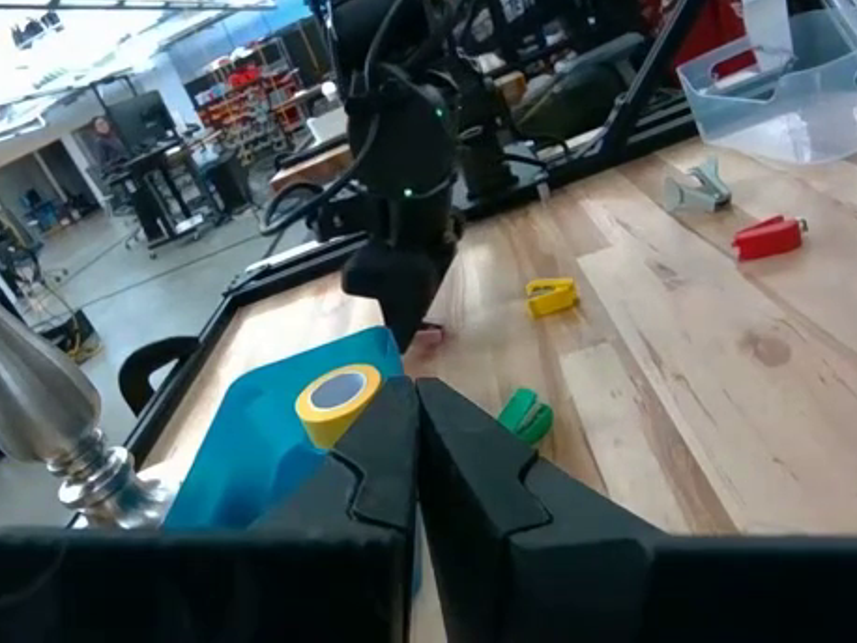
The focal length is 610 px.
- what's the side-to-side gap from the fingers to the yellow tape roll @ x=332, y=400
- 3.2 centimeters left
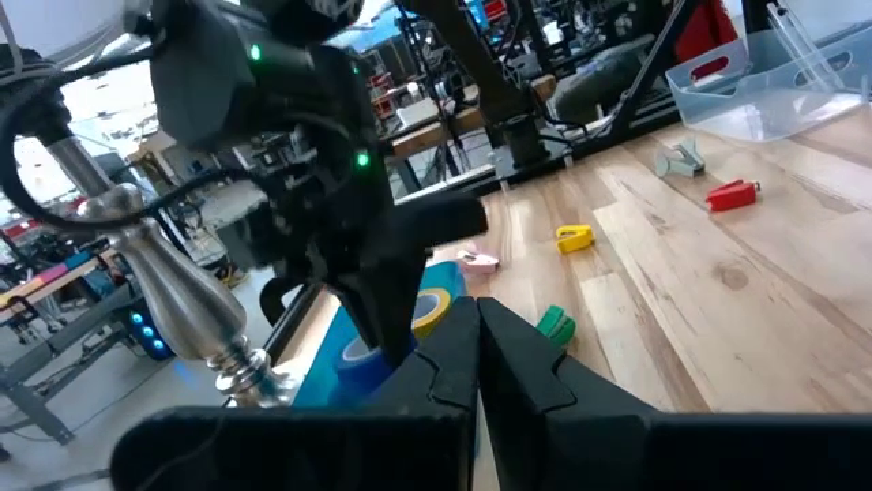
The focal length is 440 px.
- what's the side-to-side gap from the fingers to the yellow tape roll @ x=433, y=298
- 1.6 centimeters left
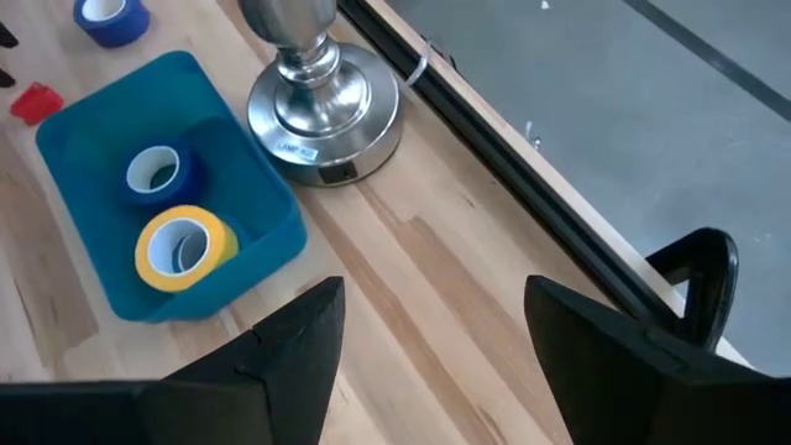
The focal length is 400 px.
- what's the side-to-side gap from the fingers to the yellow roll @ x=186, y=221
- 16.2 centimeters left
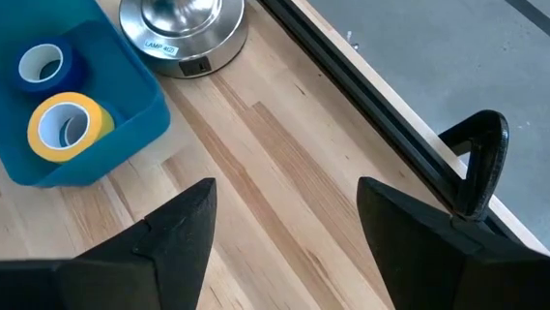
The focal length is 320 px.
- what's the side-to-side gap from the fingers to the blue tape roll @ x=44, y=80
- 21.9 centimeters left
